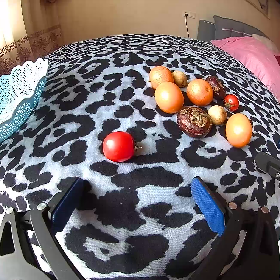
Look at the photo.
Would you say point <140, 72> is behind the leopard-print cloth at <116, 215>, depth-wise, from the camera's view? (Y/N) -> Y.
Measure how far the leopard-print cloth at <116, 215> and the lone red tomato at <118, 146> are from each other. No need to be exact. -> 2 inches.
distance from point <27, 185> to point <147, 184>? No need to be exact. -> 5 inches.
I need the actual distance from point <119, 237> to point <163, 147>, not the on-screen one. No need to be exact. -> 4 inches.
What's the distance from my viewpoint to point <147, 184>? No need to be exact. -> 4 inches.
